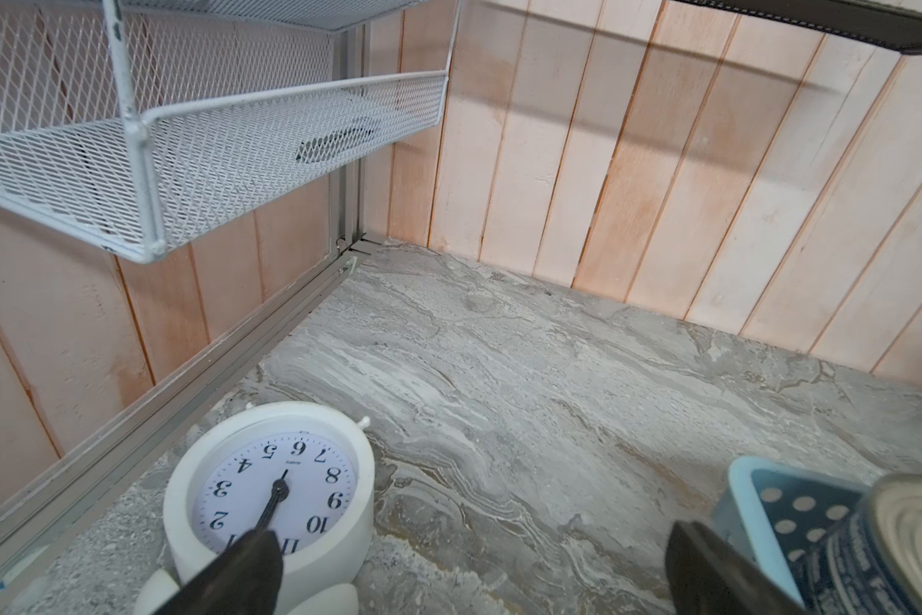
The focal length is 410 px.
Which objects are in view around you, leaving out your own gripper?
A white clock, a white wire mesh rack, a light blue basket and a can

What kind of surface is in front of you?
It is a grey marble-patterned countertop.

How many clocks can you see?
One clock

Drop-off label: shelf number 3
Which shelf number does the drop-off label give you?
The label gives shelf number 3.

find the forward offset of the white clock at pixel [278, 489] from the fingertips along the tool axis
Measure in mm. Answer in JSON.
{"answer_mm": 68}

